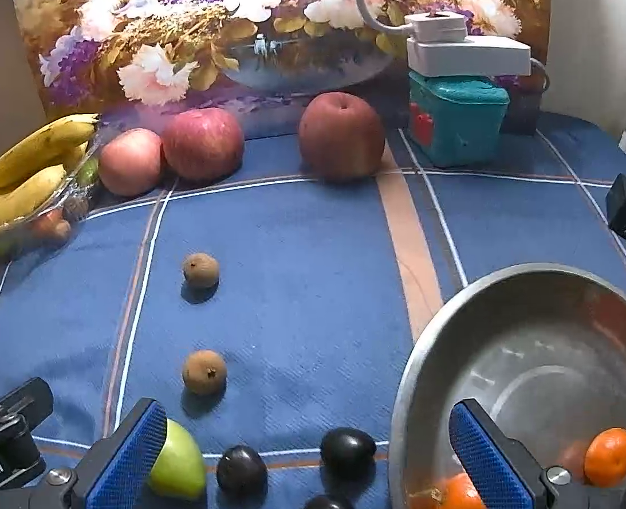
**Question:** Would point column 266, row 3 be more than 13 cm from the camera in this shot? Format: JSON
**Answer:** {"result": true}

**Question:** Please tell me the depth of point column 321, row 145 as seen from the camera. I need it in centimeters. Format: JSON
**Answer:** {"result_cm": 27.9}

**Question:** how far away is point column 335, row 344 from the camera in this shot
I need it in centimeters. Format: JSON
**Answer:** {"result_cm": 20.9}

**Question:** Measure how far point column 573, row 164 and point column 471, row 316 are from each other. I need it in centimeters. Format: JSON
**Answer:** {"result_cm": 30.3}

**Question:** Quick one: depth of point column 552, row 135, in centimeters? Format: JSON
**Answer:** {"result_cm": 37.2}

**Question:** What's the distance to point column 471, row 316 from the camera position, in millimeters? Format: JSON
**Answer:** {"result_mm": 190}

